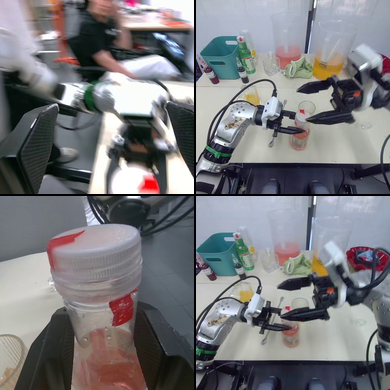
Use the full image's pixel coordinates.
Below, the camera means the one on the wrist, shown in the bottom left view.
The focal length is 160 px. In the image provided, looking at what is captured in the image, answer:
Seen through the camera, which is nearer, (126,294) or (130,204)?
(126,294)

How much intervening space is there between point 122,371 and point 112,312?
1.69 inches

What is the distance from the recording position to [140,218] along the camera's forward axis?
260 mm

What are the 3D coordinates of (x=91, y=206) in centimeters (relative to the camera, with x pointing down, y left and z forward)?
(-15.2, 0.9, 27.8)

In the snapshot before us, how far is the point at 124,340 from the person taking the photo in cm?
7.5

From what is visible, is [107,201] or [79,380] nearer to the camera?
[79,380]

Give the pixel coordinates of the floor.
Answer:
(184, 273)

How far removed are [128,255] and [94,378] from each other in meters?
0.072

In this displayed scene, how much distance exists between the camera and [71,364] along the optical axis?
0.075m

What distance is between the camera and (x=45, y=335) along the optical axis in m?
0.064

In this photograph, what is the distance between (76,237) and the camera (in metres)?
0.064

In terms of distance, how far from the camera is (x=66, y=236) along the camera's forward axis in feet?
0.223

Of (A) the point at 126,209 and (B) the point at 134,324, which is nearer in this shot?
(B) the point at 134,324

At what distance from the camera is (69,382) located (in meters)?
0.069

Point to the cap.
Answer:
(95, 245)

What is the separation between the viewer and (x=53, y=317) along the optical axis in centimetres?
7.3

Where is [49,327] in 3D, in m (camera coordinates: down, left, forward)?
(0.015, 0.021, 0.068)
